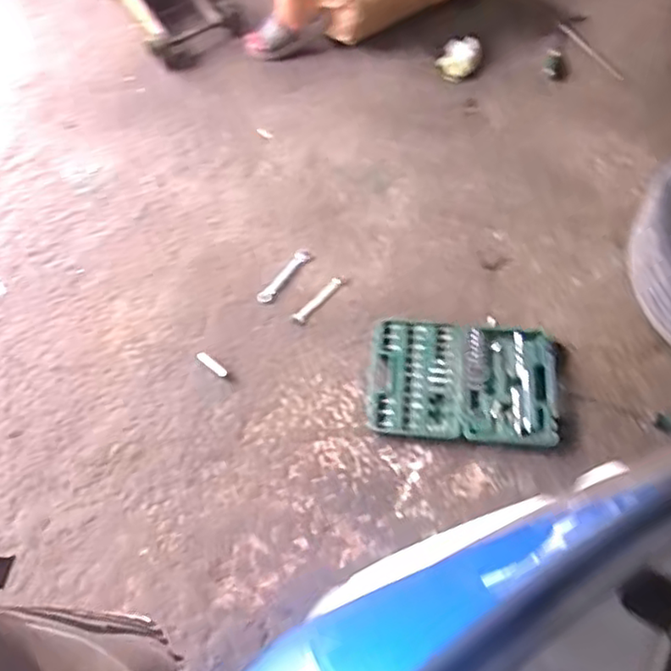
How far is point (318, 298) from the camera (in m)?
1.536
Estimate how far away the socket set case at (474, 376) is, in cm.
142.5
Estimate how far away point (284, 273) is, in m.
1.573
